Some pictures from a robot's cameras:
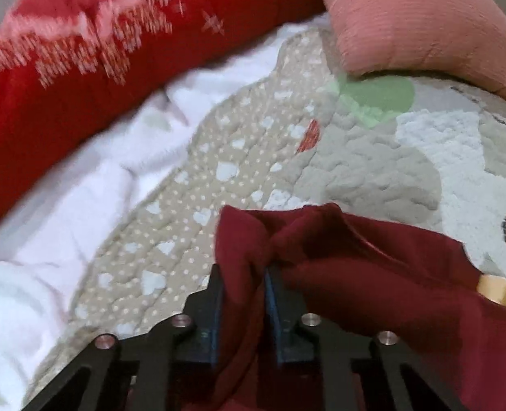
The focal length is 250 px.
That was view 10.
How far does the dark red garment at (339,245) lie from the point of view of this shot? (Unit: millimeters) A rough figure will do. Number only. 133
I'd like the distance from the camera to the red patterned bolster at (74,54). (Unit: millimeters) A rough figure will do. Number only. 167
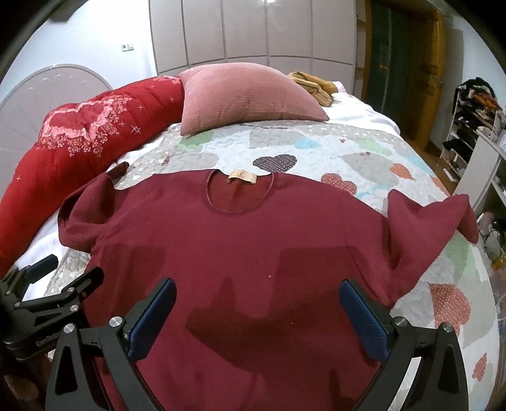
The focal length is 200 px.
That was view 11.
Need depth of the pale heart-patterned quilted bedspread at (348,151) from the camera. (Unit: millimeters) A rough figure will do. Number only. 354
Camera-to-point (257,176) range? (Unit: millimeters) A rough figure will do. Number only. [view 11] 300
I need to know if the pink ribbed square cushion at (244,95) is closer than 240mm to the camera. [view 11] Nope.
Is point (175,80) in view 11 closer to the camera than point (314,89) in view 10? Nope.
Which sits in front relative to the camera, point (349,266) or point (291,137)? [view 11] point (349,266)
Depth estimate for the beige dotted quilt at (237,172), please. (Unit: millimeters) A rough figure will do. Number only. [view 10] 185
